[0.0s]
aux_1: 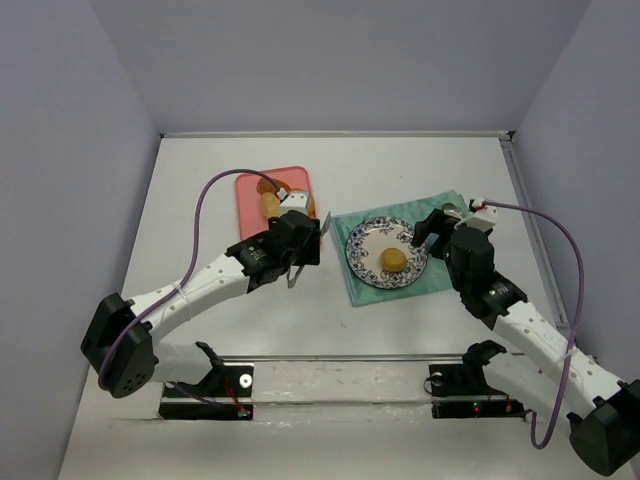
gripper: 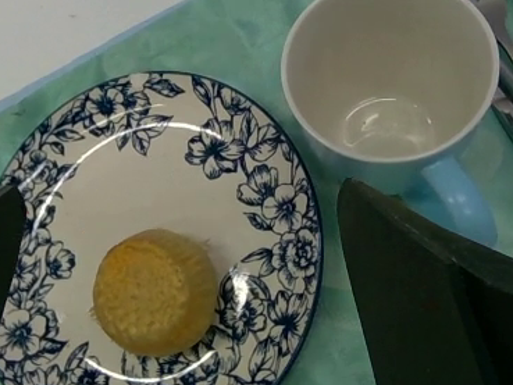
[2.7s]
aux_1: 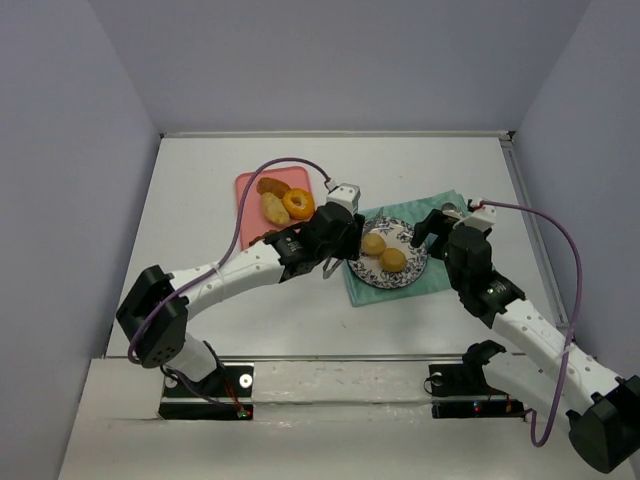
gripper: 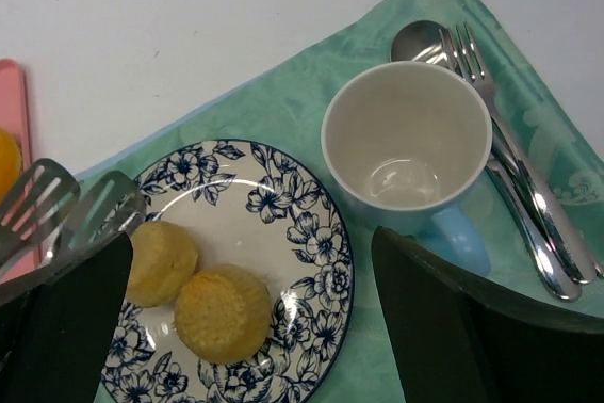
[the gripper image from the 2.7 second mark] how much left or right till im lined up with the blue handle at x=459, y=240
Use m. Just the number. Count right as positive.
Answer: +0.097
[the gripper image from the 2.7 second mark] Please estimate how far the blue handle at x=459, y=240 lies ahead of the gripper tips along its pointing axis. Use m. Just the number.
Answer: 0.025
